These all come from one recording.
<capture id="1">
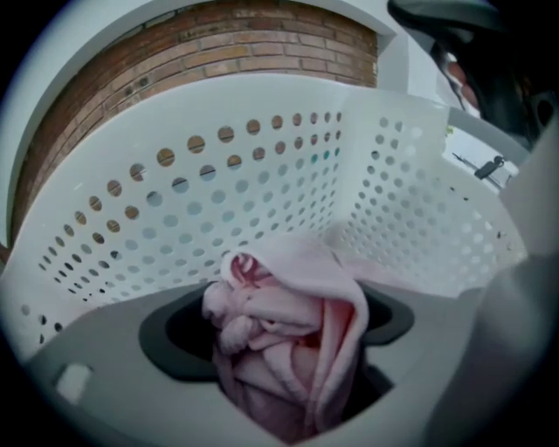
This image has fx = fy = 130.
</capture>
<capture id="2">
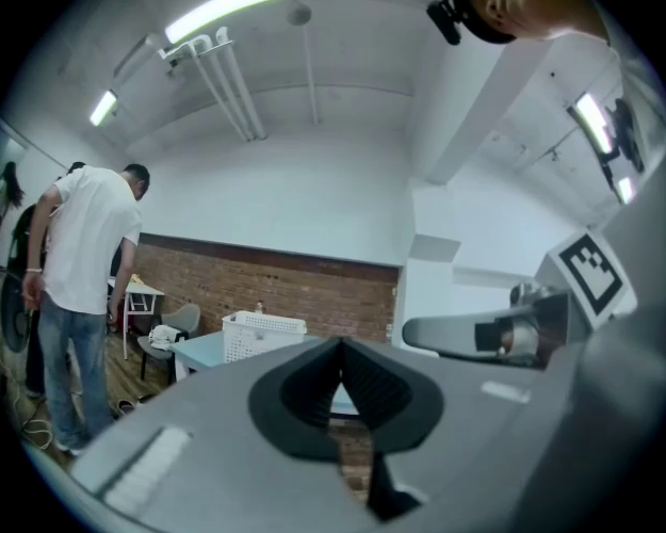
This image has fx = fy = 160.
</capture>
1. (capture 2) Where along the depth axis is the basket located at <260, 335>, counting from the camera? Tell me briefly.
The basket located at <260, 335> sits 59.8 centimeters from the camera.
